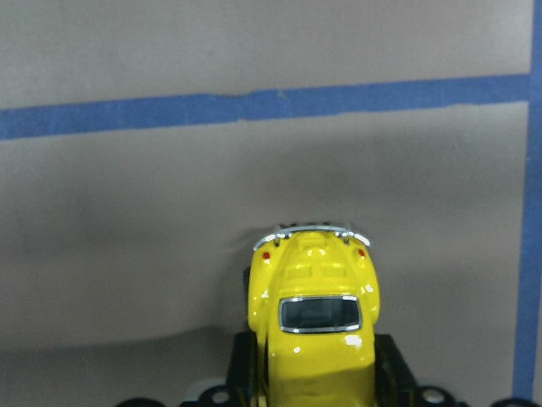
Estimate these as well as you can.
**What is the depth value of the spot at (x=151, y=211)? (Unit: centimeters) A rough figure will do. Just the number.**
16

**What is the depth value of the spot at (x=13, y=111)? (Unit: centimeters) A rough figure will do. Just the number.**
15

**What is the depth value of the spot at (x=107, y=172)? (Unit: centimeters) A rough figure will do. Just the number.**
15

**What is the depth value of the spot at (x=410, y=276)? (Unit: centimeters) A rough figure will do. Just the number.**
17

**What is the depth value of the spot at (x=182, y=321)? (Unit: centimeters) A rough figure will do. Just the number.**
17

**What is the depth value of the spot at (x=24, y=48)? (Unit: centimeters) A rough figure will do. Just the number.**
14

